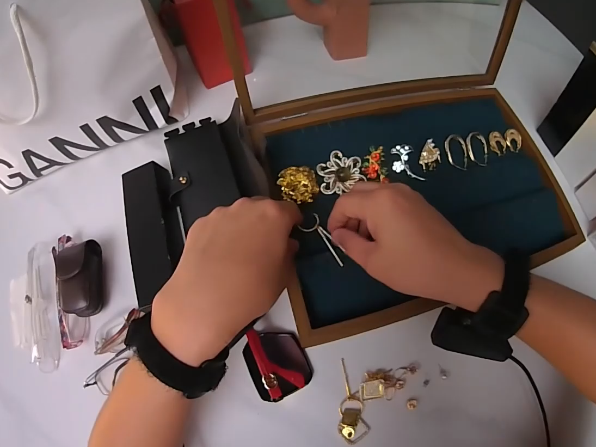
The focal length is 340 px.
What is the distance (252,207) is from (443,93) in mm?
318

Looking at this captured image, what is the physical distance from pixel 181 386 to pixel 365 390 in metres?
0.175

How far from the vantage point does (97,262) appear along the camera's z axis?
0.323 m

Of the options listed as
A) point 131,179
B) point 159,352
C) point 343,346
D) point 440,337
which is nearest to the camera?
point 159,352

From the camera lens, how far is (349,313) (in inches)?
11.47

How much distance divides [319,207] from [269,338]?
0.138m

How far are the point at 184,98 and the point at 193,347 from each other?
0.394m

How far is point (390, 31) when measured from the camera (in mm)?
491

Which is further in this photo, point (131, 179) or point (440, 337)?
point (131, 179)

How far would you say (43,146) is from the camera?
13.40 inches

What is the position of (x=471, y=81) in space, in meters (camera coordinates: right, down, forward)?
(0.242, -0.199, 0.390)

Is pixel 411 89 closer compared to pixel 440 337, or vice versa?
pixel 440 337

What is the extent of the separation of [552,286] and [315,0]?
1.415 feet

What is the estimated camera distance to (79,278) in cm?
29.3

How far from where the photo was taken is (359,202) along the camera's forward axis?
0.257m

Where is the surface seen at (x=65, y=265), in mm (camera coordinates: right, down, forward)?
(-255, 44, 302)

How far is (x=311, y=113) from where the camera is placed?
384mm

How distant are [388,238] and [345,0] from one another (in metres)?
0.352

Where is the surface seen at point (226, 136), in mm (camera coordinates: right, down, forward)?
(-84, -103, 383)

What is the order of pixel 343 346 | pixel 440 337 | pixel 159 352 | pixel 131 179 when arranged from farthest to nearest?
pixel 131 179 → pixel 343 346 → pixel 440 337 → pixel 159 352

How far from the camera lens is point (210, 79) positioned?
17.76 inches

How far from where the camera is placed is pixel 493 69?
0.374 m

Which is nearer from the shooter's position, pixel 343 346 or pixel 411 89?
pixel 343 346
